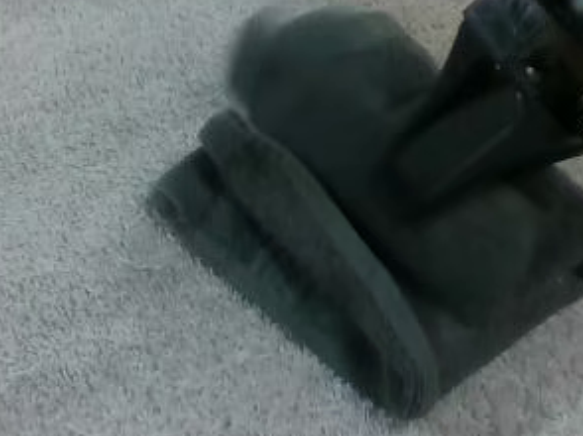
Estimate the camera's range to the spot at (367, 421). I need it in centimeters. around 40.2 centimetres
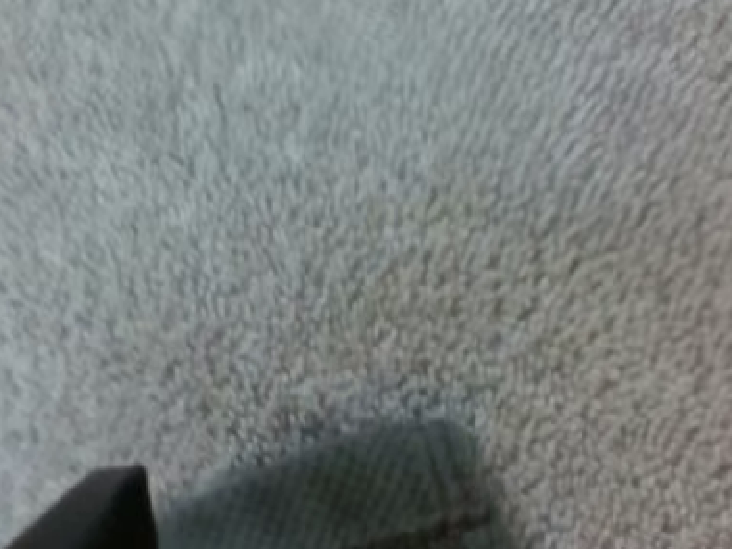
Estimate the camera's range to the spot at (281, 477). I need it in centimeters. around 19.2 centimetres
